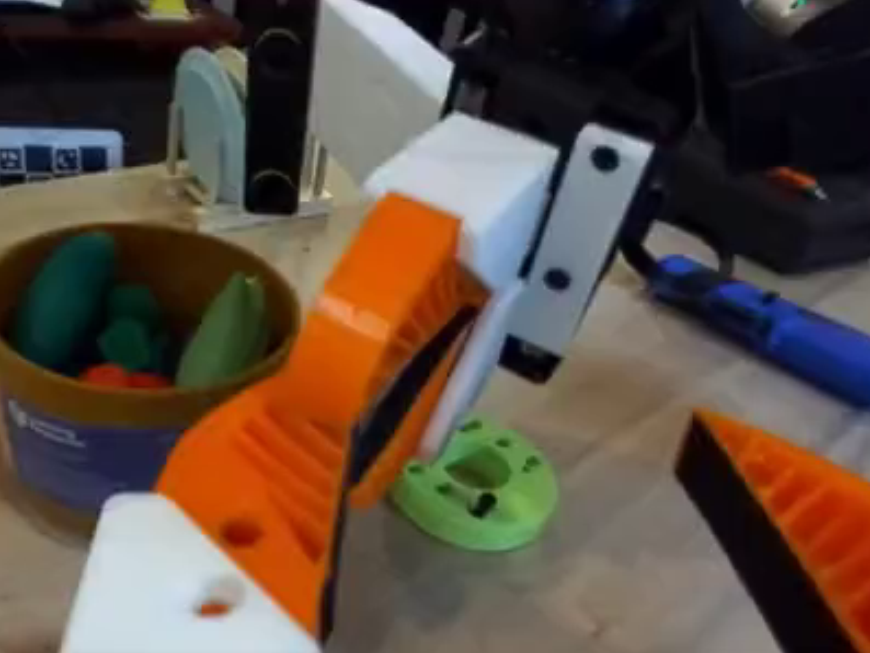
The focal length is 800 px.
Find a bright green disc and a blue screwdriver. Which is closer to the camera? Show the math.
Bright green disc: at (474, 485), depth ≈ 41.7 cm
Blue screwdriver: at (787, 340), depth ≈ 57.6 cm
Depths: 41.7 < 57.6
Answer: bright green disc
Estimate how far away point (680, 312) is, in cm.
64.1
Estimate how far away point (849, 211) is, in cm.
73.1
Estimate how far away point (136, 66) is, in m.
1.553
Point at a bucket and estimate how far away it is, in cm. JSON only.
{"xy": [62, 439], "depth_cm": 30.7}
